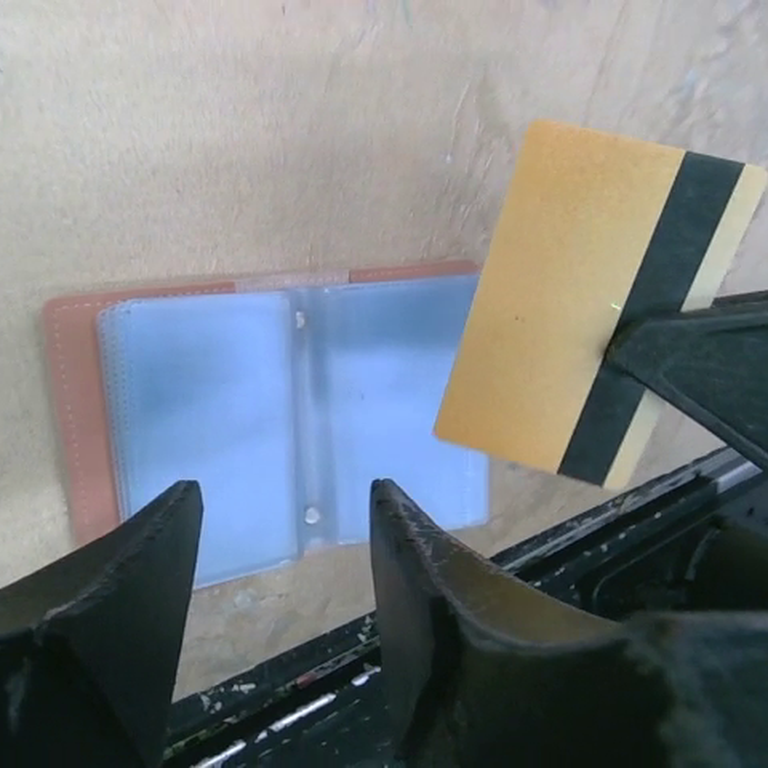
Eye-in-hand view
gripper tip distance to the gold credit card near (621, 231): 10.0 cm
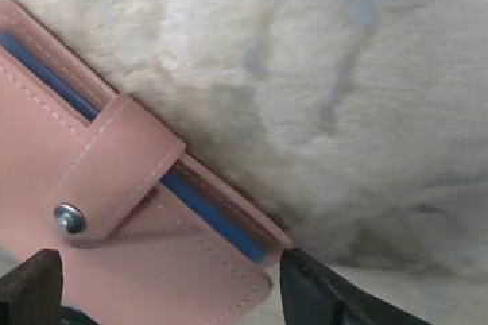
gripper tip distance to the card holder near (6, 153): 5.5 cm
